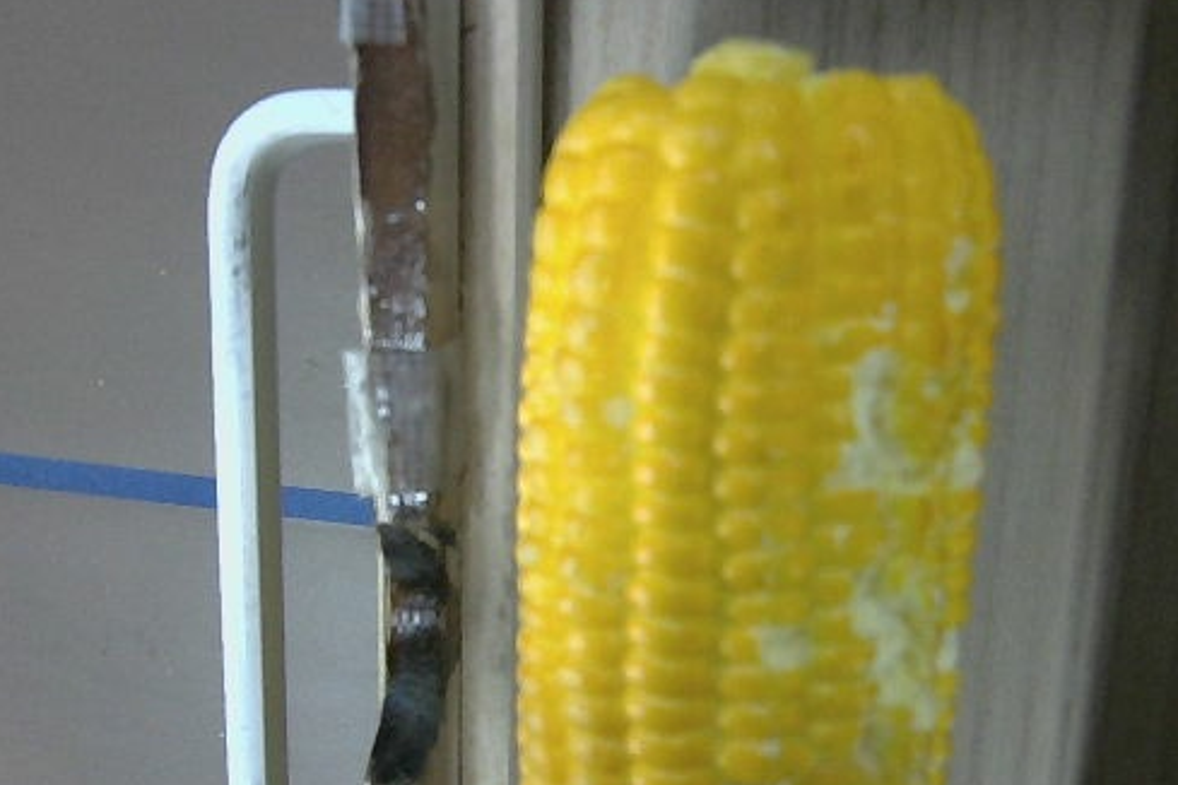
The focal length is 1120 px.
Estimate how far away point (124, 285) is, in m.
0.341
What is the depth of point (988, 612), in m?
0.195
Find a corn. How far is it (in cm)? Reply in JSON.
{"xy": [764, 316], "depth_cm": 10.5}
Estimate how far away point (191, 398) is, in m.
0.347
